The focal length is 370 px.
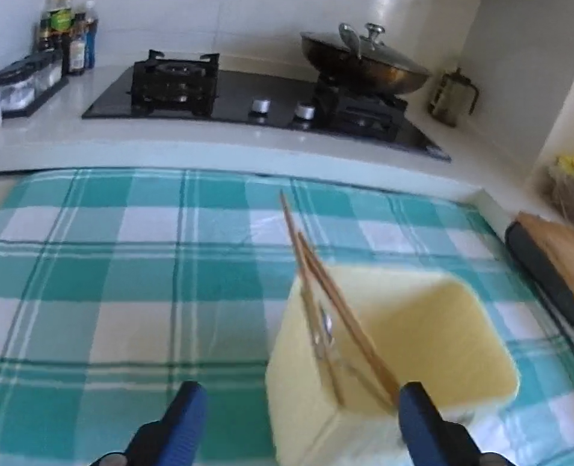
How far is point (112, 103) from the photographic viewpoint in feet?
2.10

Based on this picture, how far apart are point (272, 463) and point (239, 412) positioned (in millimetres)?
53

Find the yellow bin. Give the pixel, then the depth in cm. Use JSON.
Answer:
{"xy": [424, 341], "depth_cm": 31.1}

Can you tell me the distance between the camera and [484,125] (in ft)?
3.17

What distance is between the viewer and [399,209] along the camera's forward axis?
62.8cm

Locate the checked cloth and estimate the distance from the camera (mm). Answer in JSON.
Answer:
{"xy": [75, 281], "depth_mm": 363}

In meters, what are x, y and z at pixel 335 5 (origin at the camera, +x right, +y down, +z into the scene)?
(0.133, -0.684, 0.947)

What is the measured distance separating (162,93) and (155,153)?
0.766 ft

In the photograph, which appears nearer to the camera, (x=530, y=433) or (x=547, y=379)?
(x=530, y=433)

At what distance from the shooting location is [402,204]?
0.64m

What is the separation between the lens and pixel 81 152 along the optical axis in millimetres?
519

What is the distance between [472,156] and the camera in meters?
0.86

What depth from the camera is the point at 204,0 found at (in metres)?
0.88

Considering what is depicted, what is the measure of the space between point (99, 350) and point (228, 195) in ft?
1.00

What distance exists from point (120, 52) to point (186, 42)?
195mm

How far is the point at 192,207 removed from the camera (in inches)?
20.03

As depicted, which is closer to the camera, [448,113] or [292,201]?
[292,201]

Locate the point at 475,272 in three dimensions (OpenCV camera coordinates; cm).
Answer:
(30.0, 5.4, 53.7)

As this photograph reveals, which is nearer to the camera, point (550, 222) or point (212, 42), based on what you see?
point (550, 222)
